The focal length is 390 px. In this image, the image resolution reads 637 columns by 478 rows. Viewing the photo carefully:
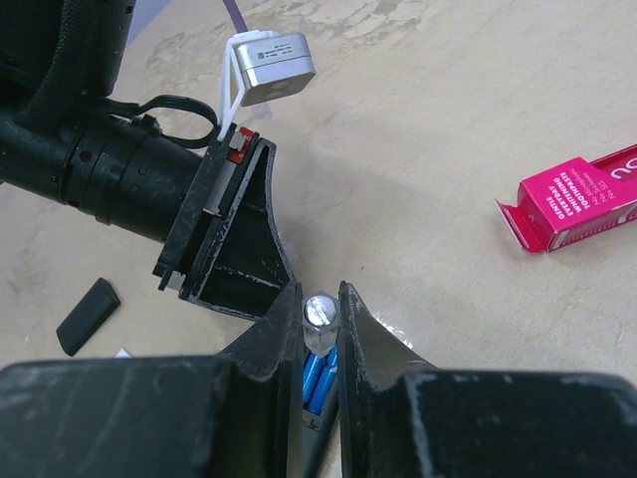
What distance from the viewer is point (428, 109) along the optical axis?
316 millimetres

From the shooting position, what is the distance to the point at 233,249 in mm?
220

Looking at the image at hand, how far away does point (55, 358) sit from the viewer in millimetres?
345

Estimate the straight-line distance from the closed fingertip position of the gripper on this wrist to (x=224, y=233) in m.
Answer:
0.08

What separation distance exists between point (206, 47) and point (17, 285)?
357mm

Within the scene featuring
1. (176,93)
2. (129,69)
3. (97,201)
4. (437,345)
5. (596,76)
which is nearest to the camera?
(97,201)

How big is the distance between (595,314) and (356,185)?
17.7cm

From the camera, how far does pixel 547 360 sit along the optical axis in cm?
20.6

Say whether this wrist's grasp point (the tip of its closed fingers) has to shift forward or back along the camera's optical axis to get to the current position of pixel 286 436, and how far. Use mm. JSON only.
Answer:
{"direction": "back", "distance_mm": 80}

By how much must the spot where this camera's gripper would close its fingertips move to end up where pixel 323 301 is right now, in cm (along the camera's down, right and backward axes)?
(0.0, 0.1, 2.5)

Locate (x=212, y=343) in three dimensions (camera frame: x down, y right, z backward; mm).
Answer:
(73, -85, -290)

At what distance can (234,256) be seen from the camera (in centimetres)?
22.1

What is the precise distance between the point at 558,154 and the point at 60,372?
0.963 feet

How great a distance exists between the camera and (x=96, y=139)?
19.1 cm

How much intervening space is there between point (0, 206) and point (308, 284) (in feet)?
1.58

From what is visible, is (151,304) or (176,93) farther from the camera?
(176,93)

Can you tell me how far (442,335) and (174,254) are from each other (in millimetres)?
157

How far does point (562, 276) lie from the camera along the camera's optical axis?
222mm

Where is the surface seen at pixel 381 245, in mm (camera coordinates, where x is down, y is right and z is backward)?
(0, 39, -275)

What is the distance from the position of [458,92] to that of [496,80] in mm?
29

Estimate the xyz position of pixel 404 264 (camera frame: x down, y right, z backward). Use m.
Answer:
(0.013, 0.052, -0.262)

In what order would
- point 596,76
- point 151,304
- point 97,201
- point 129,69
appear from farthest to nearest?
1. point 129,69
2. point 151,304
3. point 596,76
4. point 97,201

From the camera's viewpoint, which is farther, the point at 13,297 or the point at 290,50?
the point at 13,297

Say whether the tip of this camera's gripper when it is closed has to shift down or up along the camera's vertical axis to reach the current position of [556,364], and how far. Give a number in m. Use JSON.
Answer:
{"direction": "down", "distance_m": 0.045}

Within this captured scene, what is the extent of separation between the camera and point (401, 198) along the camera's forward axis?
0.29 m

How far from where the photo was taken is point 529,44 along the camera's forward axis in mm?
308

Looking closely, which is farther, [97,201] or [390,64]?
[390,64]
